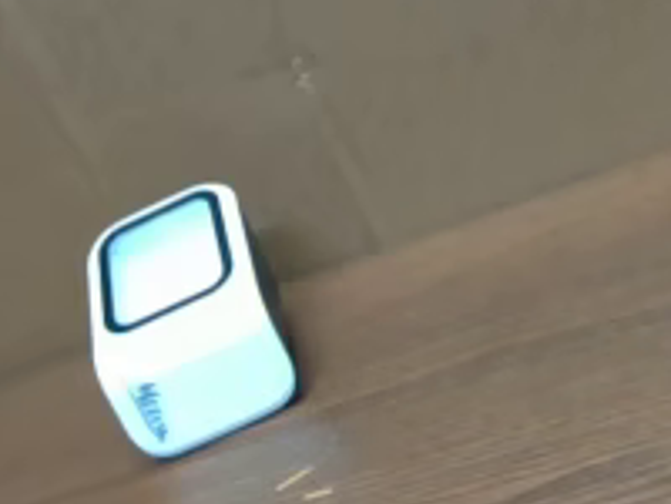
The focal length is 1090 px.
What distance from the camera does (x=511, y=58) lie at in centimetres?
60.5

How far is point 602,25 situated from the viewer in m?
0.587

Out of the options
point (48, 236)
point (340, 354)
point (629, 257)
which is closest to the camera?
point (629, 257)

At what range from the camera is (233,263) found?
21.79 inches

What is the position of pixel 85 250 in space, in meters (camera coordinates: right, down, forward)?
(-0.161, -0.001, 0.715)

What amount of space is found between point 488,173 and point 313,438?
21.0 centimetres

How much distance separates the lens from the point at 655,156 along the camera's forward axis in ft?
2.009

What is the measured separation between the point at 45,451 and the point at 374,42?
0.982 feet

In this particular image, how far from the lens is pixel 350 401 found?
52.6 centimetres

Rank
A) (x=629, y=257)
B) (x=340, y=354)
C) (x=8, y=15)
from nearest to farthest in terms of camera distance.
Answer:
(x=629, y=257), (x=340, y=354), (x=8, y=15)

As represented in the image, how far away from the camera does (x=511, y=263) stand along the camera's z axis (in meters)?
0.575

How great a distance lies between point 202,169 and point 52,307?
0.156m

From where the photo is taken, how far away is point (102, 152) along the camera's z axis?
26.73 inches

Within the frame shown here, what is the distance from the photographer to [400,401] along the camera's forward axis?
1.658 feet

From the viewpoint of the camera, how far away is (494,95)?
0.617 meters

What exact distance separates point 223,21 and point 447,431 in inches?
11.23

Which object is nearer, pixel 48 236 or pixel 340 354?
pixel 340 354

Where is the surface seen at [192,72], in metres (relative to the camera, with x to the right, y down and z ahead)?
(-0.082, -0.105, 0.644)

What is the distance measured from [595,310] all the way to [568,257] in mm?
63

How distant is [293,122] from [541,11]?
0.519 ft

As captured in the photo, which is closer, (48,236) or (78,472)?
(78,472)

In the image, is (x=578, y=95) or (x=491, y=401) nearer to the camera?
(x=491, y=401)

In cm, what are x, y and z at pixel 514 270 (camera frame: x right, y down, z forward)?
(9.5, 1.0, 56.9)
